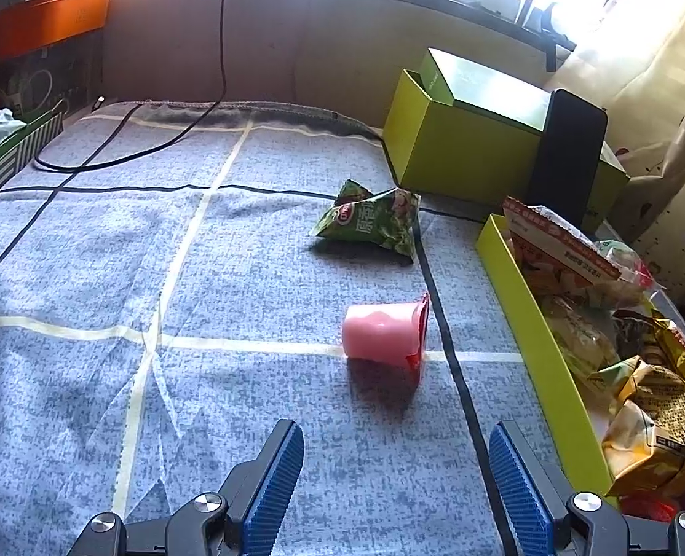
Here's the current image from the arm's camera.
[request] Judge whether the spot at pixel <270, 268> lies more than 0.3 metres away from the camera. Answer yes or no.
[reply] No.
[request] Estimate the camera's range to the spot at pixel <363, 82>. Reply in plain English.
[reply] Somewhere near 0.558 metres.
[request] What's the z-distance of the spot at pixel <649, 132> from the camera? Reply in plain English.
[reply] About 0.472 metres from the camera.
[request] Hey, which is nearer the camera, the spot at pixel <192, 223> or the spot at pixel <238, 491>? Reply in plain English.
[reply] Looks like the spot at pixel <238, 491>.
